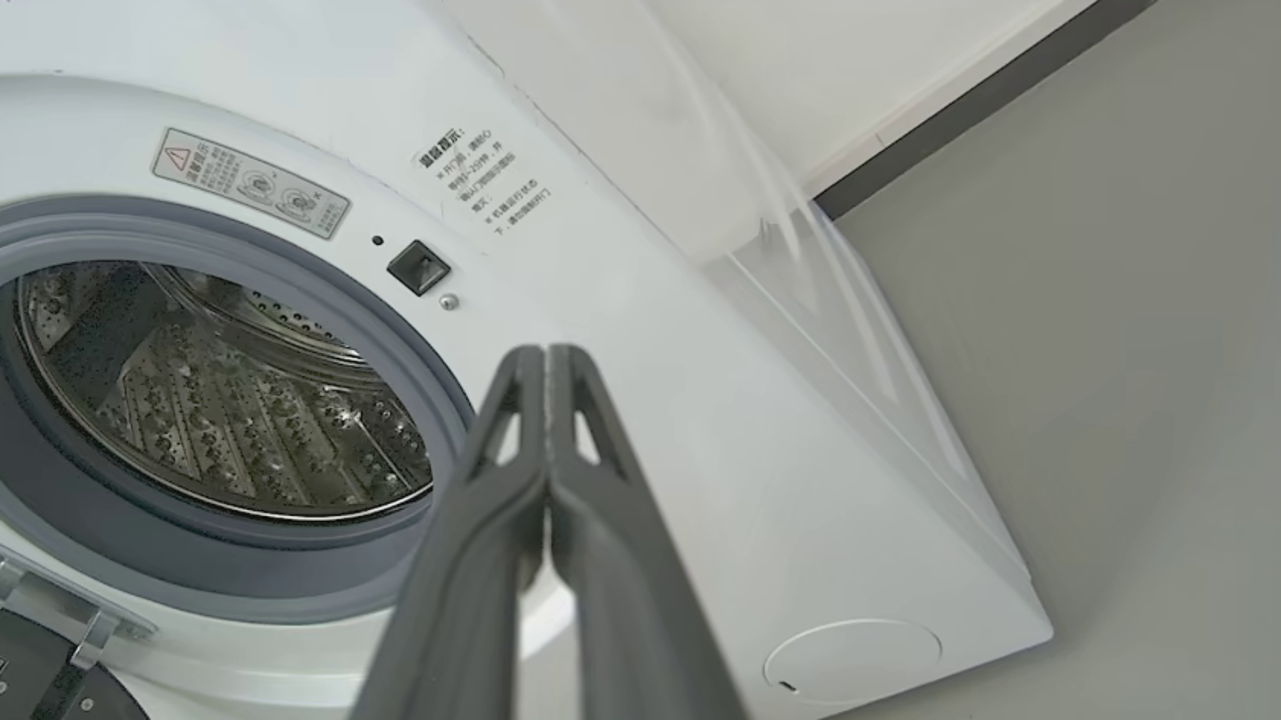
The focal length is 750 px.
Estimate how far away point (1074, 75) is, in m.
0.799
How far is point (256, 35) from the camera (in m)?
0.271
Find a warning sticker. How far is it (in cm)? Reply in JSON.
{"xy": [198, 163], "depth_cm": 32.6}
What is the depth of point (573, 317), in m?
0.336
